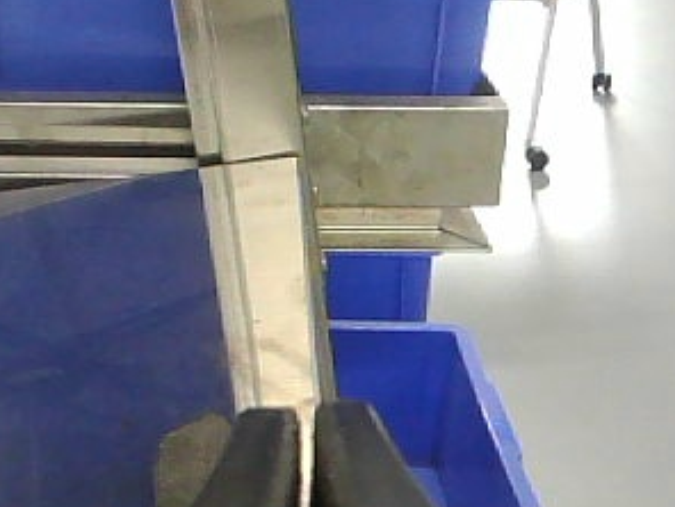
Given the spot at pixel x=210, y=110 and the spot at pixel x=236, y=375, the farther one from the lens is the spot at pixel x=210, y=110.
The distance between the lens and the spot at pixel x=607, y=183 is 264.4 centimetres.
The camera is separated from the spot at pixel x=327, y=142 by 73.7 centimetres.
